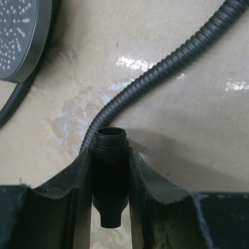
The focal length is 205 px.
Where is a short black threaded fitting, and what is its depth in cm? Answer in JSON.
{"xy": [110, 171], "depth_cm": 12.3}
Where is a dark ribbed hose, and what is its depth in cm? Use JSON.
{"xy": [171, 62], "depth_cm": 14.4}
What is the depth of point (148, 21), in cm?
15.8
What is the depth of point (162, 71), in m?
0.149
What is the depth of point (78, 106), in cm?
20.4
